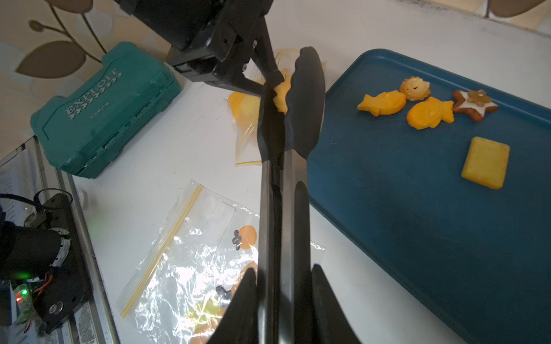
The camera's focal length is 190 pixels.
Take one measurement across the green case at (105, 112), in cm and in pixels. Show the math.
Physical span ≈ 15.1 cm
Edge pixels: (80, 87), (131, 138)
Span in the image = √((131 − 80)² + (138 − 87)²) = 72 px
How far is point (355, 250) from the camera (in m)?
0.227
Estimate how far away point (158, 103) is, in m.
0.384
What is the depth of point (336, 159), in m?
0.270
